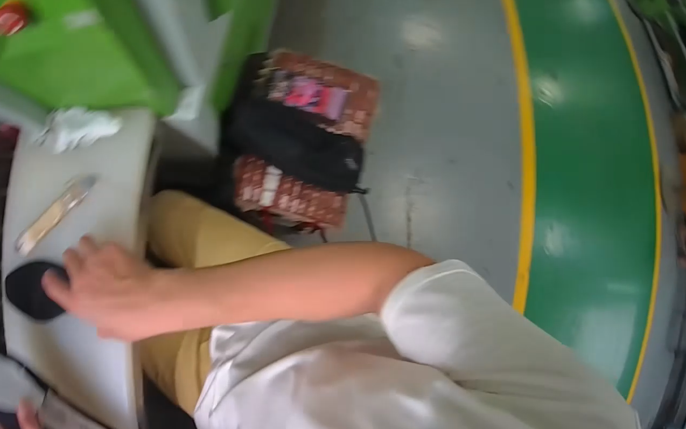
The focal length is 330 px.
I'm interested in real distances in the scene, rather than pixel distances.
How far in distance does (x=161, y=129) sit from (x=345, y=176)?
1.119 feet

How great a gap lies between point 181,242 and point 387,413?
44.6cm

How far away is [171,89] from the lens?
0.365m

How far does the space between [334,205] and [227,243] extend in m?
0.217

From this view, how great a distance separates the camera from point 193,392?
0.437 m

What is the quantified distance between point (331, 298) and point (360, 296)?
0.092ft

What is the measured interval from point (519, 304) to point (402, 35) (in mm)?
1240

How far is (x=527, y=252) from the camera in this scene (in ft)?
4.237

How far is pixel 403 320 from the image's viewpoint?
267 millimetres

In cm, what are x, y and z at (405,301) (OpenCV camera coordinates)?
(5.5, 7.4, 27.6)

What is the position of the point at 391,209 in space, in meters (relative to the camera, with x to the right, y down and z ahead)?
(0.179, -0.021, 1.217)

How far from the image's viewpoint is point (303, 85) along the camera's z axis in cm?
59.9

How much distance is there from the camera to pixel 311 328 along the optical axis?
41.2 centimetres

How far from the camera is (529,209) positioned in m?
1.323

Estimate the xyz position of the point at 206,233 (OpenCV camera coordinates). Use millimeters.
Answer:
(-229, 28, 520)

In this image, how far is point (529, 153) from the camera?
1327 millimetres

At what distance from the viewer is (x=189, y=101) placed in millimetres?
390

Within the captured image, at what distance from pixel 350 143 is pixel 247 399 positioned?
1.508 ft
